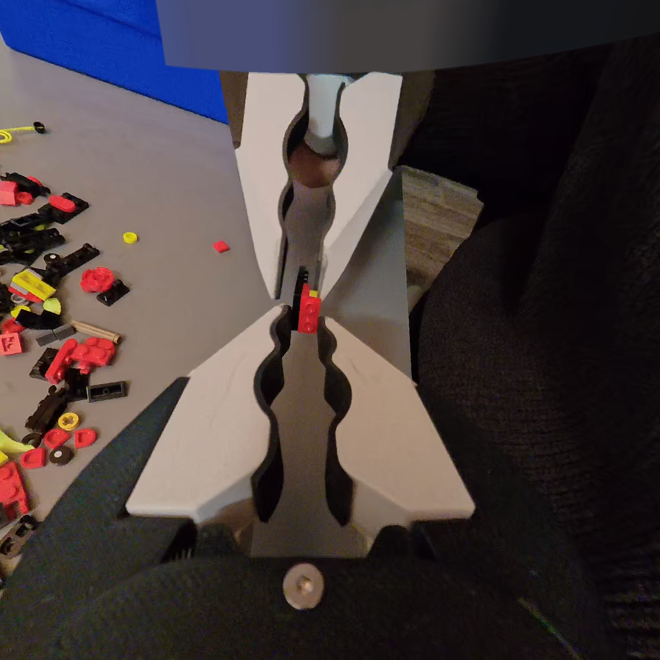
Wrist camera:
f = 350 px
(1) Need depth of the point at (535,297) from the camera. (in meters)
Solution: 0.215 meters
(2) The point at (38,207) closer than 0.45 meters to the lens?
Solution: yes
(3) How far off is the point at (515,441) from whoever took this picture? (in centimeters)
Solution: 16.8 centimeters
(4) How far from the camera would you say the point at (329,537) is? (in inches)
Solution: 6.2 inches
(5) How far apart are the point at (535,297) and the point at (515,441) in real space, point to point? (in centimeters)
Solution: 9.2 centimeters
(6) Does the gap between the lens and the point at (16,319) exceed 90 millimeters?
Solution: yes
